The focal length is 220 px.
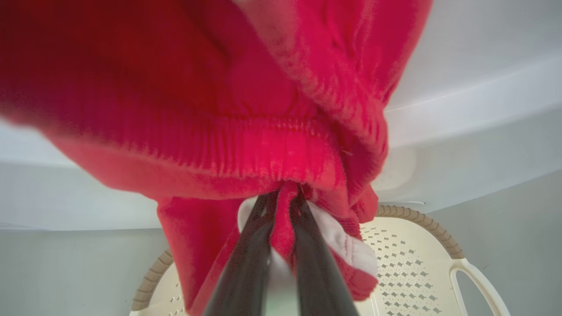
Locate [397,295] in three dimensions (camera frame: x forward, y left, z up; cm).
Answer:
(23.3, -12.7, -13.9)

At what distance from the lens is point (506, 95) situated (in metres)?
0.104

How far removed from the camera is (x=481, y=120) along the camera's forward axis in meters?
0.125

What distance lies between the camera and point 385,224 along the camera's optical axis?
0.229 m

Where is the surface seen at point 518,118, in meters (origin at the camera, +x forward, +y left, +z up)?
(0.124, -0.145, 0.032)

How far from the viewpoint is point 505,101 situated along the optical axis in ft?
0.356

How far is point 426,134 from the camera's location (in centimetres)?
13.6

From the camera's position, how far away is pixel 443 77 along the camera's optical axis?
0.097 m

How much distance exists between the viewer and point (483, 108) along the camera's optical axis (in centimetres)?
11.4

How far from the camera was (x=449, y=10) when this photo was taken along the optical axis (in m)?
0.077

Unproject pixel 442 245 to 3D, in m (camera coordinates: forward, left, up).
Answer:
(0.182, -0.139, -0.065)

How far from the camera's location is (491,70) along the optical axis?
9.2 cm
